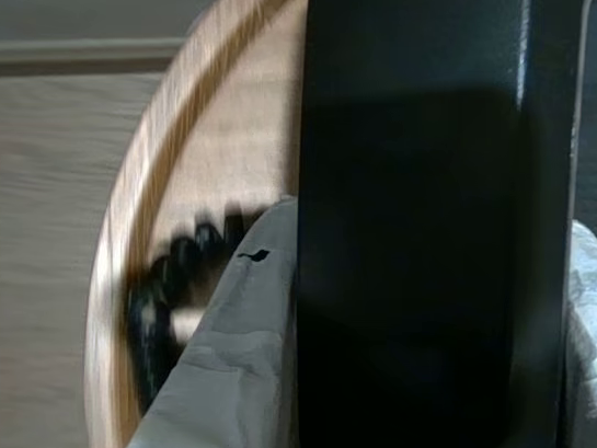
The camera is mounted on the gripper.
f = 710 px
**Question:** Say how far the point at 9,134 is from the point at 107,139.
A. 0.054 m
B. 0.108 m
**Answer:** B.

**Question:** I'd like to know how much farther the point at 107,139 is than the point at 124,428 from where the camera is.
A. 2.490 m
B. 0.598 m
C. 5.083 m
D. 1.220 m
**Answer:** B.

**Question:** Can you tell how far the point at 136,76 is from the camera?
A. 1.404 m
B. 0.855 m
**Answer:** B.

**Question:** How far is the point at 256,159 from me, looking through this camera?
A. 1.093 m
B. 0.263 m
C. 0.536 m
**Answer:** B.

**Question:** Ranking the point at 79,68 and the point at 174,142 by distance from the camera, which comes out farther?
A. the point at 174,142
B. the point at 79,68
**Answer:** B.

